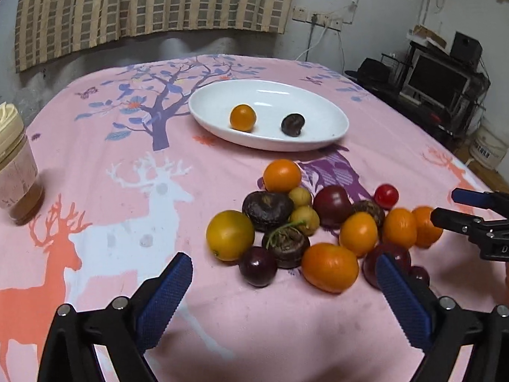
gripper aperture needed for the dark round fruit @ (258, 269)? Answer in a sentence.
Side to side, the width of the dark round fruit @ (258, 269) is about 27 millimetres.
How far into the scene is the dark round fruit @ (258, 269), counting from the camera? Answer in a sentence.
Measured from the camera, the dark round fruit @ (258, 269) is 149 millimetres away.
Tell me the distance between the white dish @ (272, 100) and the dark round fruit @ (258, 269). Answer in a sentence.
The dark round fruit @ (258, 269) lies at a distance from the white dish @ (272, 100) of about 349 millimetres.
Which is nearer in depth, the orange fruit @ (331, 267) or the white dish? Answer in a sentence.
When the orange fruit @ (331, 267) and the white dish are compared by distance to the camera, the closer is the orange fruit.
